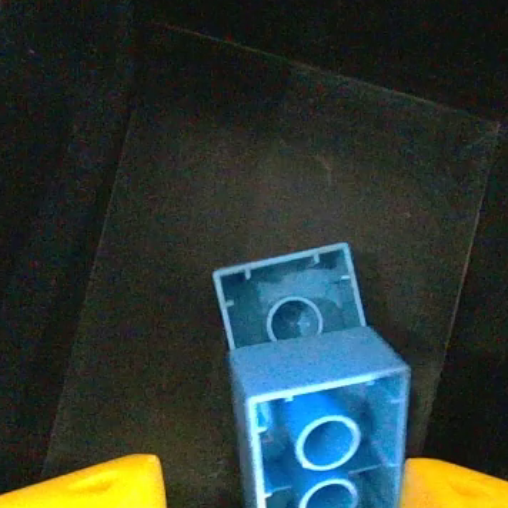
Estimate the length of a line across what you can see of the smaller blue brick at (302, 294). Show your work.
Real size ≈ 3.2 cm
Endpoints: (221, 312), (355, 283)
Size in the image = √((355 − 221)² + (312 − 283)²) = 137 px
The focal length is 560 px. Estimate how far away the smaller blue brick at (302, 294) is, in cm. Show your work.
Distance from the camera = focal length × real size / size in the image = 560 × 3.2 / 137 = 13.1 cm
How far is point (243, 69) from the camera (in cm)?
14.8
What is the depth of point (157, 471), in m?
0.090
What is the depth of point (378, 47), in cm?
13.2
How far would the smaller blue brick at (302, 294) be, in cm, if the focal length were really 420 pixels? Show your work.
Distance from the camera = focal length × real size / size in the image = 420 × 3.2 / 137 = 9.8 cm
